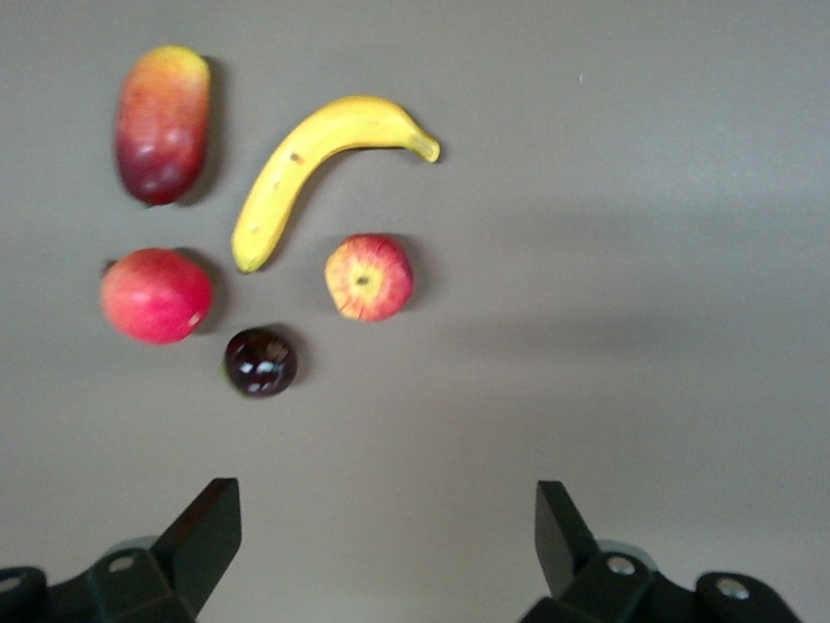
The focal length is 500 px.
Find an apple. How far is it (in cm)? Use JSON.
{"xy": [367, 269], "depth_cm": 37.6}
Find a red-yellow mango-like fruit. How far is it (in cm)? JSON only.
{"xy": [165, 91], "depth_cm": 36.6}
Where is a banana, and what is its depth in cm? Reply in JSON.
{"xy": [358, 122], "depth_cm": 38.1}
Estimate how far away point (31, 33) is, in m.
0.41
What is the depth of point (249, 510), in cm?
49.2
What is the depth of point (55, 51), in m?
0.41
